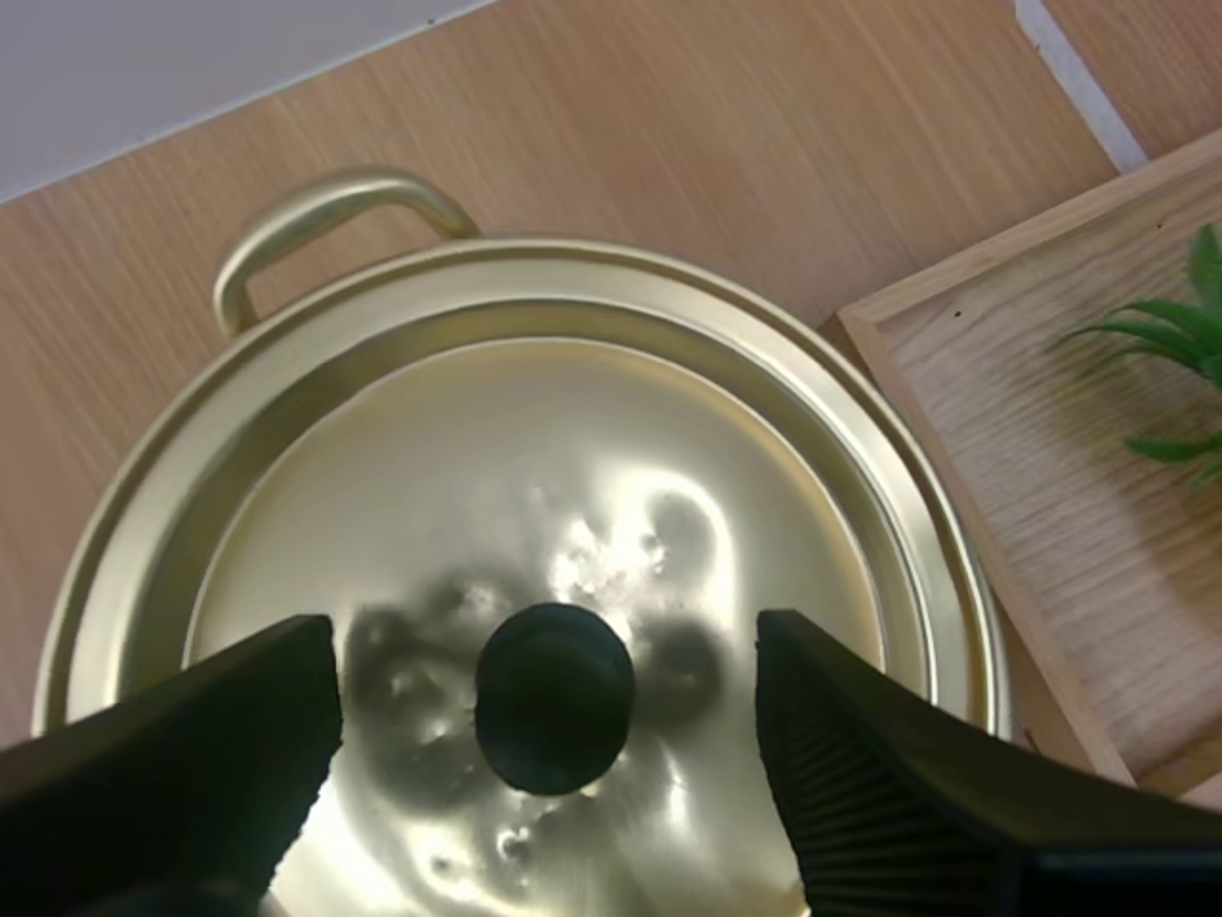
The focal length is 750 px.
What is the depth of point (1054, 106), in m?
0.250
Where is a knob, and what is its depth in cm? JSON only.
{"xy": [556, 698], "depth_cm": 12.1}
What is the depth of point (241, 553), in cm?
13.9
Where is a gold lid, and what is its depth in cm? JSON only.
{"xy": [575, 461], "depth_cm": 14.7}
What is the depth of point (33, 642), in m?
0.204
